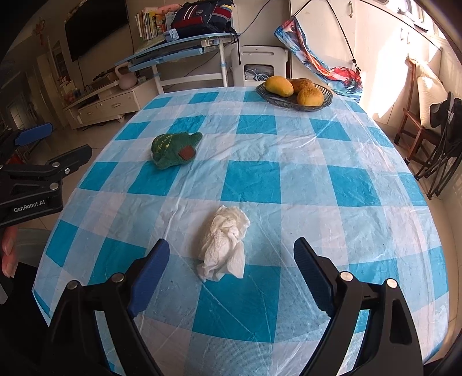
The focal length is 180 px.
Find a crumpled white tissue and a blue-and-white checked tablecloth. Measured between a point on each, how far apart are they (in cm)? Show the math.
Crumpled white tissue: at (223, 244), depth ≈ 11.4 cm
Blue-and-white checked tablecloth: at (303, 179), depth ≈ 16.7 cm
Offset across the image ≈ 9.1 cm
Depth offset = 16.7 - 11.4 = 5.3 cm
Total distance = √(offset across the image² + depth offset²) = √(9.1² + 5.3²) = 10.5 cm
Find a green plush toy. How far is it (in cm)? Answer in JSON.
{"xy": [174, 149], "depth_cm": 17.9}
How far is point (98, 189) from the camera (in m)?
0.186
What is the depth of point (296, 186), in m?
0.162
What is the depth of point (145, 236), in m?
0.142
